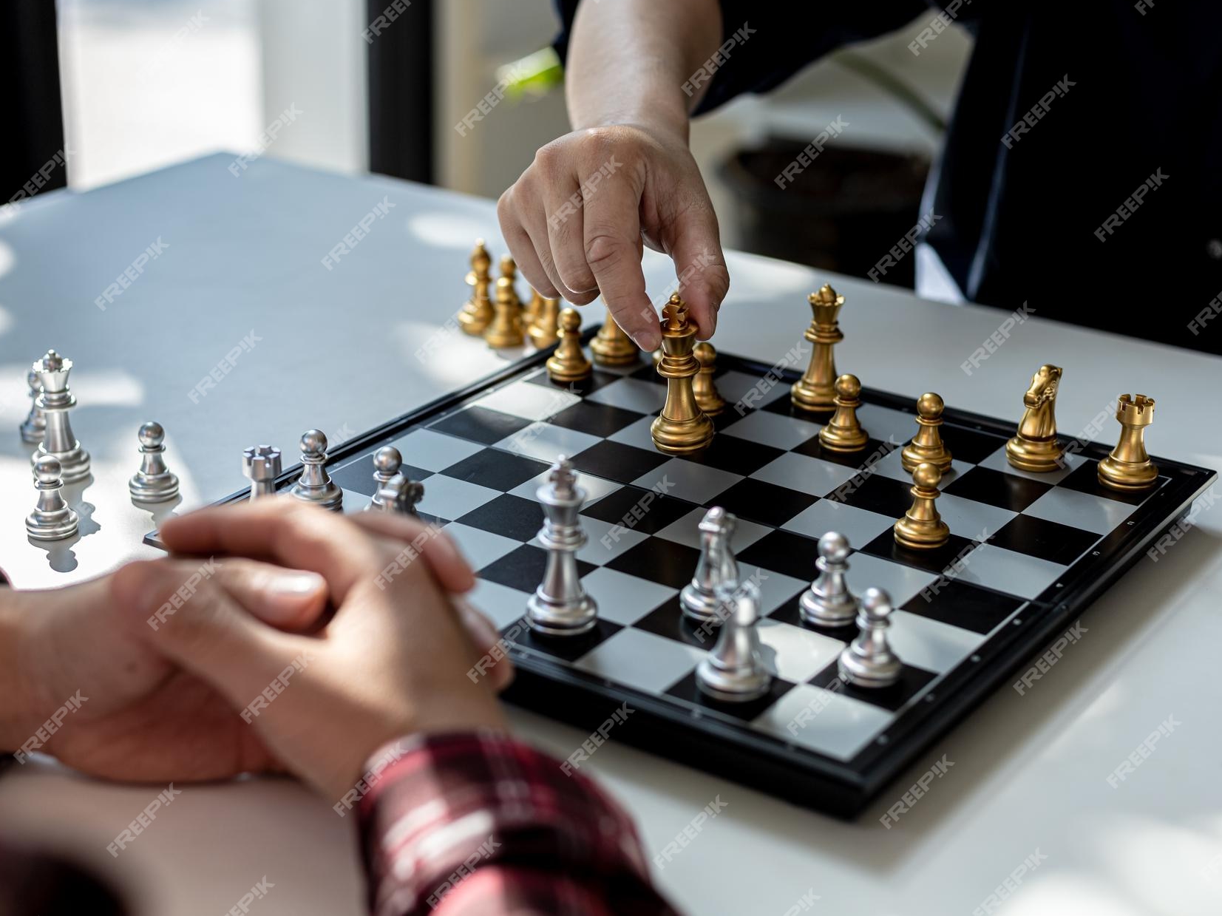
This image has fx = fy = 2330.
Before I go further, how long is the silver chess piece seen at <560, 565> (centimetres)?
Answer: 6.3 centimeters.
